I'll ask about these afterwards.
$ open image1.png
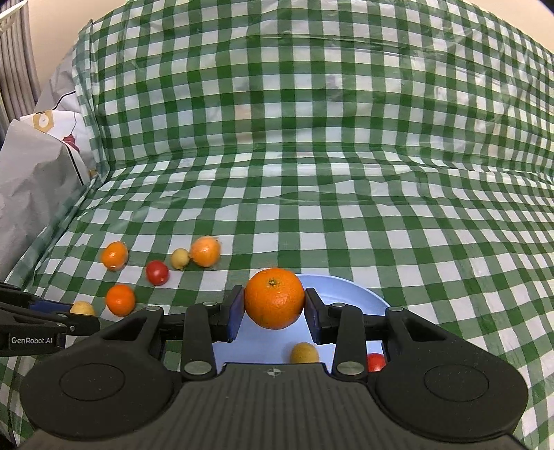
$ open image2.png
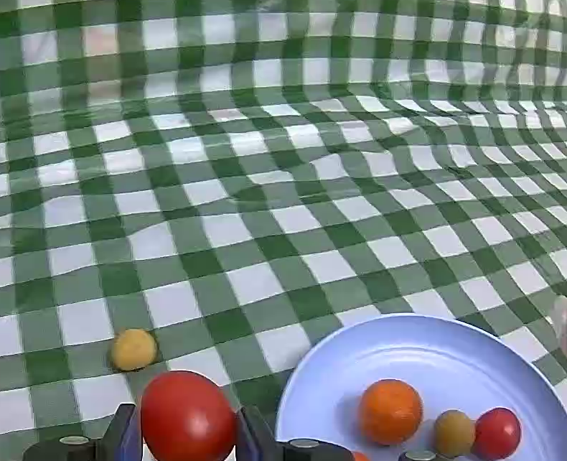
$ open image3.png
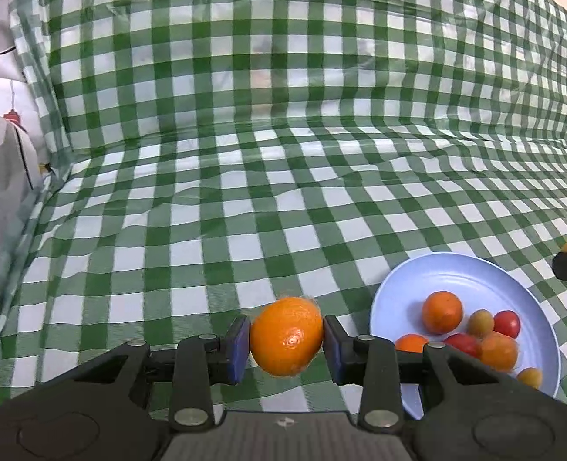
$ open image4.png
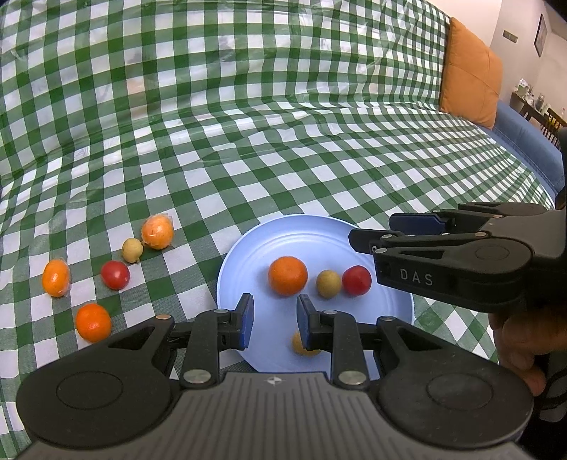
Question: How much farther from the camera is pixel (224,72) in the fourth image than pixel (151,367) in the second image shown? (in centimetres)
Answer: 12.8 cm

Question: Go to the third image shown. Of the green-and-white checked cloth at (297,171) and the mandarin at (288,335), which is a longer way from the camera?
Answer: the green-and-white checked cloth

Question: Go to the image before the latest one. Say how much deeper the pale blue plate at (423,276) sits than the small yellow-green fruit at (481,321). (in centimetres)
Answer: 5.6 cm

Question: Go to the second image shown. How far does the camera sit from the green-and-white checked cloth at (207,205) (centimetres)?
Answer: 44.4 cm

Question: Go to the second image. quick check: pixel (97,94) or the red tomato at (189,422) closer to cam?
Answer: the red tomato at (189,422)

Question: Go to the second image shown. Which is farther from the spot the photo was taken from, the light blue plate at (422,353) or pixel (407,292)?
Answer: pixel (407,292)

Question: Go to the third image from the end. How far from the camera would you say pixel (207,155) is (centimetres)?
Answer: 50.2 cm

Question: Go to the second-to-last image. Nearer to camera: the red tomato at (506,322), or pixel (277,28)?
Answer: the red tomato at (506,322)

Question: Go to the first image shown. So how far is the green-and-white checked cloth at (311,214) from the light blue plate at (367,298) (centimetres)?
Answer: 16.4 cm

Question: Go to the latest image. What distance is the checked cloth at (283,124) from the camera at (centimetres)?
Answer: 47.9 cm

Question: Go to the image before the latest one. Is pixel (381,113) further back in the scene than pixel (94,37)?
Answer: yep

